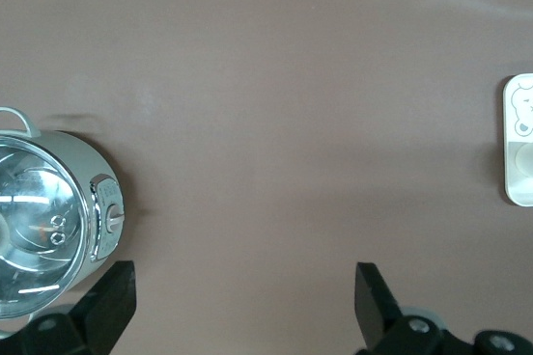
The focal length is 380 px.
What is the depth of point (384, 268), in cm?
62.7
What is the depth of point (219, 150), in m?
0.617
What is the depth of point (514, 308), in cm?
63.4
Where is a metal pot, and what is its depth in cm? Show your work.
Pixel: (41, 204)
Endpoints: (40, 131), (40, 309)
Size in the image = 309 - 131 = 178 px
Physical size ≈ 23.8 cm
Distance = focal length * physical size / size in the image = 380 * 23.8 / 178 = 50.8 cm
